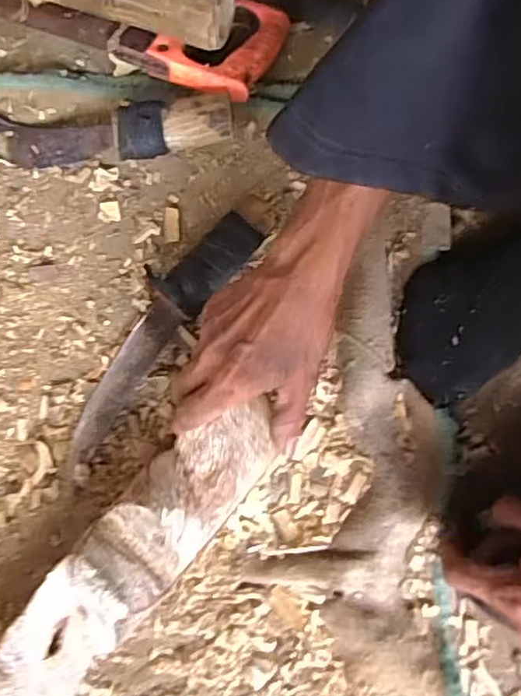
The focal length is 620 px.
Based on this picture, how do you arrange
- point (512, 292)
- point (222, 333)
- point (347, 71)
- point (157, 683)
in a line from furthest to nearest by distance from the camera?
point (512, 292), point (157, 683), point (222, 333), point (347, 71)

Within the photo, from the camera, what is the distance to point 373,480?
0.543 meters

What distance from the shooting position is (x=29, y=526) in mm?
498

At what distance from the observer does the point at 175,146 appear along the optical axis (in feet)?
1.845

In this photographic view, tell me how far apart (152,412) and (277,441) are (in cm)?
12.6

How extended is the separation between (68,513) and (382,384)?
0.287 m

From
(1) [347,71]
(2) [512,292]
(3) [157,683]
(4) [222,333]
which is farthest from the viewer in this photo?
(2) [512,292]

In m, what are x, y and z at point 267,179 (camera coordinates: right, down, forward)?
(0.005, -0.161, 0.593)

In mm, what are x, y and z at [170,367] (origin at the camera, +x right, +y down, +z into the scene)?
(-80, 17, 544)

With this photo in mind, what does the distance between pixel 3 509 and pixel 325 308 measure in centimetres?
31.1

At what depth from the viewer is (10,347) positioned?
20.83 inches

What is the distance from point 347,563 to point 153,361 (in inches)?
9.01

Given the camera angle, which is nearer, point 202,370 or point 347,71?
point 347,71

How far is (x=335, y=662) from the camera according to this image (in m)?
0.502

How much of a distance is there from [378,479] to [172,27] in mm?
437

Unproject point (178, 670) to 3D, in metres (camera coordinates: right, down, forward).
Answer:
(-0.065, 0.251, 0.491)

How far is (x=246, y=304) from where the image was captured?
43.4 cm

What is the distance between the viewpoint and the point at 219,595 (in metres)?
0.507

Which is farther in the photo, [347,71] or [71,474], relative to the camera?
[71,474]

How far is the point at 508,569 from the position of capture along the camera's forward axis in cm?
47.3

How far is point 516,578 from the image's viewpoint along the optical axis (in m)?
0.466

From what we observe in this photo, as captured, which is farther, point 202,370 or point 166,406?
point 166,406

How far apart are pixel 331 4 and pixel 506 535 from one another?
0.525 m
